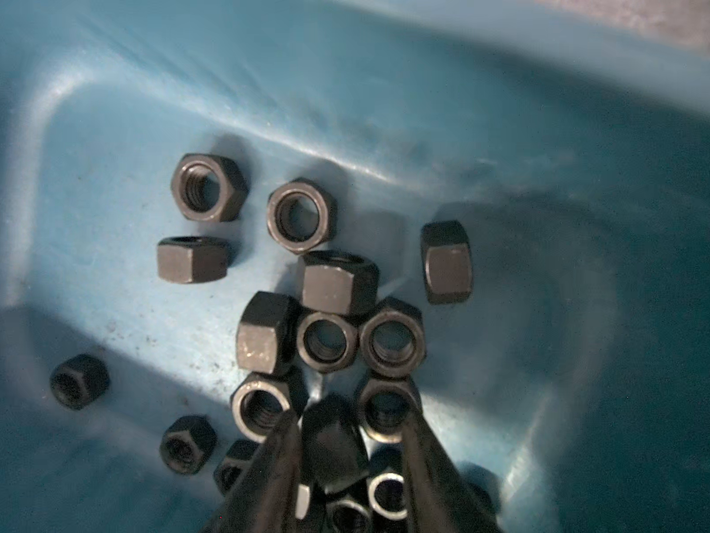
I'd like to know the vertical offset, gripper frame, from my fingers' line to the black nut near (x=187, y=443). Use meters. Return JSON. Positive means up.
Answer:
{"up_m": -0.022}
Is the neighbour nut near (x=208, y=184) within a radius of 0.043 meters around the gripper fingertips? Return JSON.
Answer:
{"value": false}
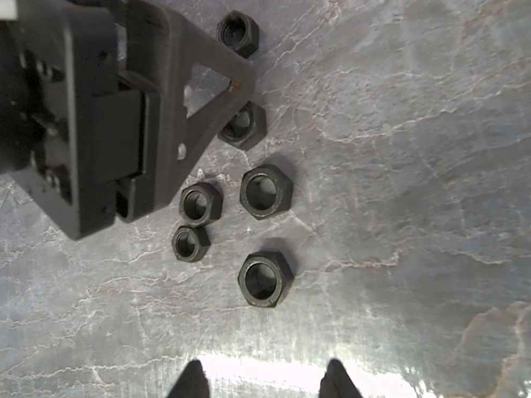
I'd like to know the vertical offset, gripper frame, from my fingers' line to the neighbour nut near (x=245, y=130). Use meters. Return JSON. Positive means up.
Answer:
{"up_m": 0.027}
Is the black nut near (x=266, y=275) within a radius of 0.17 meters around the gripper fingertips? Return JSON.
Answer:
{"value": true}
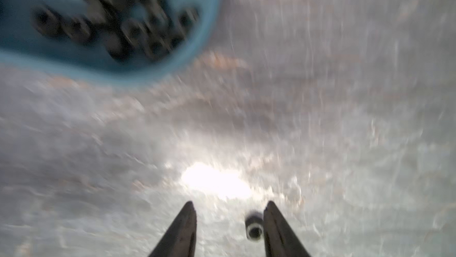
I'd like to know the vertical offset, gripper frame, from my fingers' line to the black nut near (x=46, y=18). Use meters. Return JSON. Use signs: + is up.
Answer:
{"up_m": 0.090}
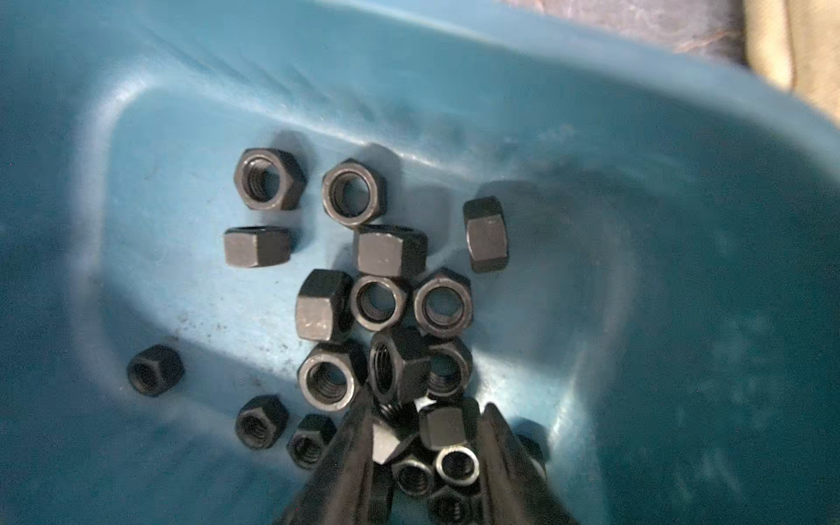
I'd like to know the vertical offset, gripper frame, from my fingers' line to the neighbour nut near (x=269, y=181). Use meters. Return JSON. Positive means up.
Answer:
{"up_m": 0.062}
